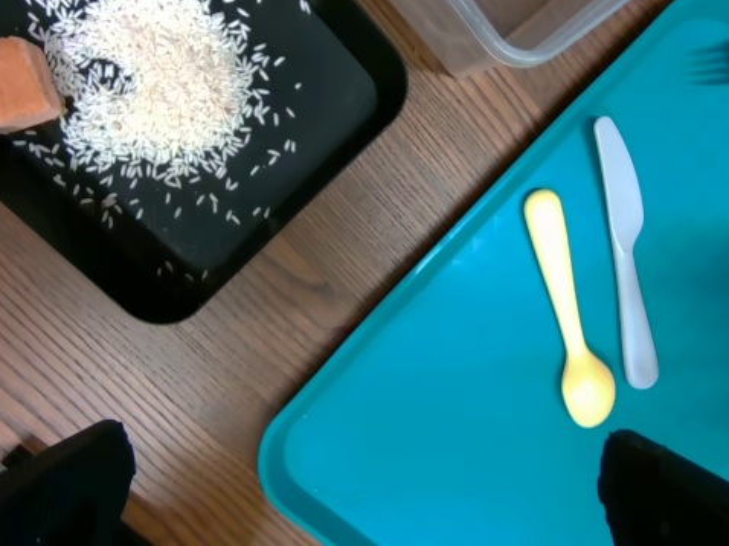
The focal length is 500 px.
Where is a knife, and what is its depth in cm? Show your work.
Position in the image: (621, 188)
Edge pixels: (613, 122), (646, 387)
Apparent span = √((646 − 613)² + (387 − 122)²) = 267 px
Actual span ≈ 17.0 cm
Distance = focal length × actual span ÷ apparent span = 500 × 17.0 ÷ 267 = 31.8 cm
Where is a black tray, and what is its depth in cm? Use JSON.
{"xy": [343, 63], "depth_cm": 27.1}
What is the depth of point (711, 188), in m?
0.30
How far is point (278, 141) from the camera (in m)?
0.28
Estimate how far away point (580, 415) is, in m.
0.32
